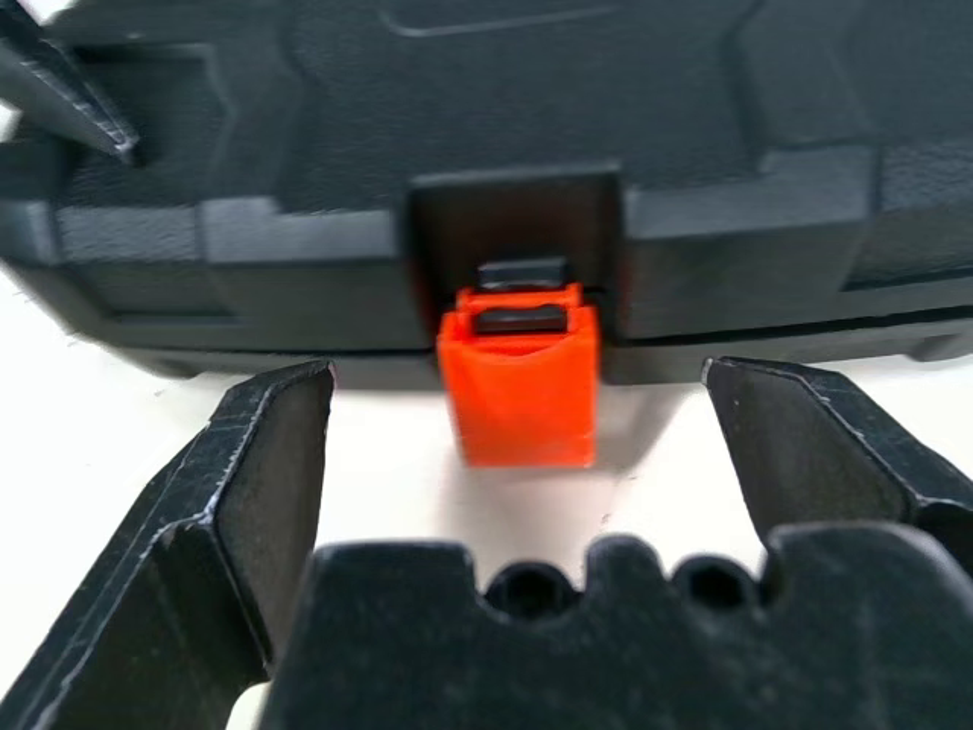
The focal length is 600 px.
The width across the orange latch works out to 2.9cm.
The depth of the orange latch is 11.0cm.
